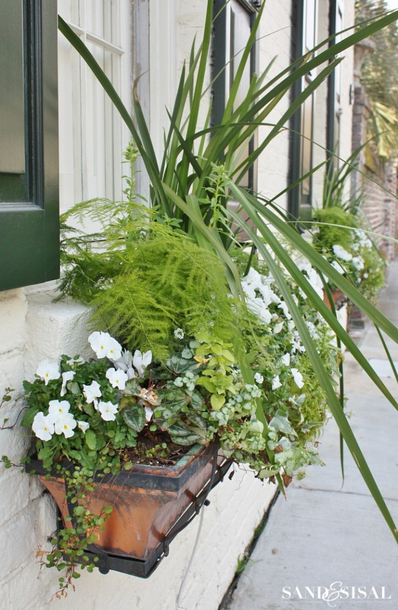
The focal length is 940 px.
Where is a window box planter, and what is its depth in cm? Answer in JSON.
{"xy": [144, 507], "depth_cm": 154.1}
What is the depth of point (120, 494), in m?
1.540
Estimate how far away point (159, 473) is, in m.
1.497
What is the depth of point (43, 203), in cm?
152.1
